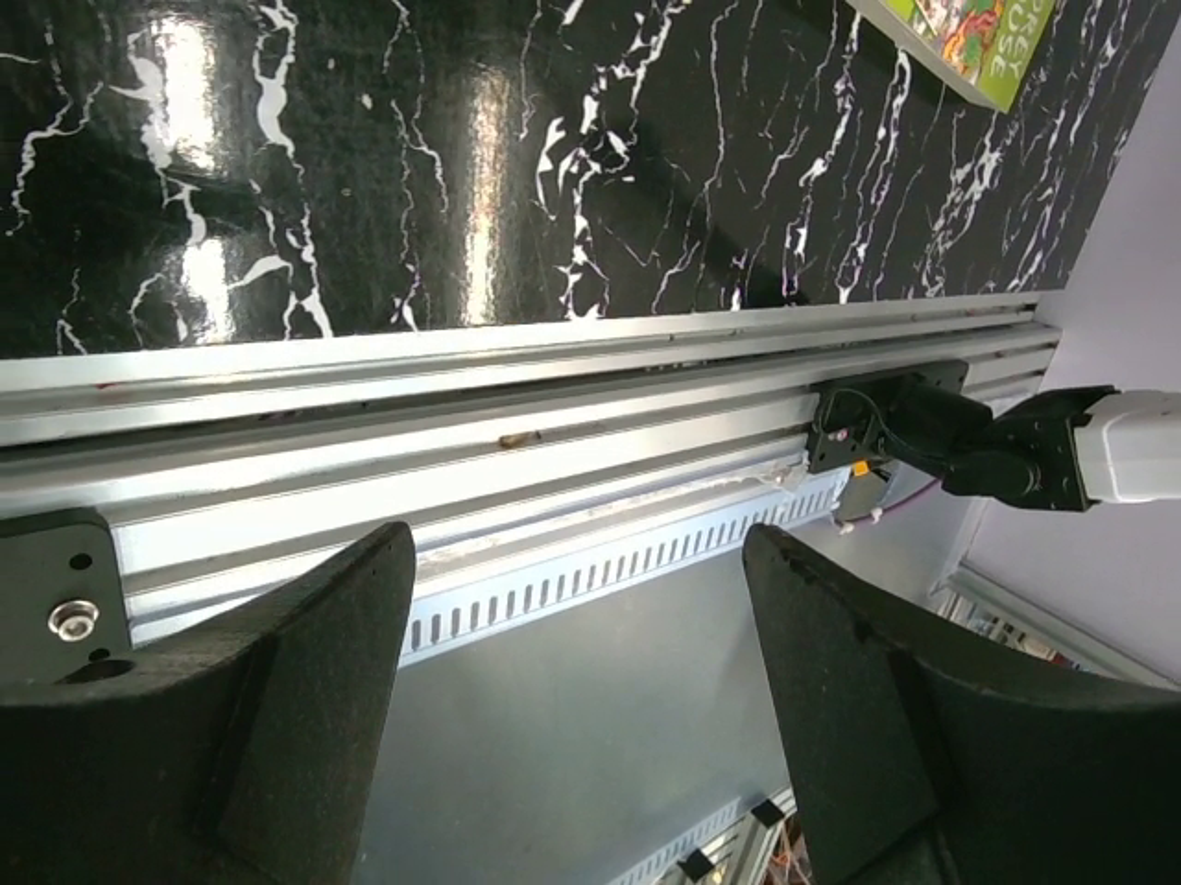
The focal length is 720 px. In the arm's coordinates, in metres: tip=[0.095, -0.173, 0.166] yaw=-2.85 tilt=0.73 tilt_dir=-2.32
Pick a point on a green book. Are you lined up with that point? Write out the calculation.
Green book: pixel (978, 45)
Where the gripper would land if lowered vertically: (314, 323)
Error right in the picture ≈ 0.370 m
Error up in the picture ≈ 0.092 m
Picture right, in the arm's axes = (cos(yaw), sin(yaw)) = (cos(-2.85), sin(-2.85)) = (-0.958, -0.287)
Picture up, in the arm's axes = (-sin(yaw), cos(yaw)) = (0.287, -0.958)
Move = error right × picture right + error up × picture up = 0.370 × (-0.958, -0.287) + 0.092 × (0.287, -0.958) = (-0.328, -0.194) m
New position = tip + move = (0.095, -0.173) + (-0.328, -0.194) = (-0.233, -0.367) m
Length of the move = √((-0.328)² + (-0.194)²) = 0.381 m
Lined up (within 0.02 m)? 0.381 ≥ 0.02, so no
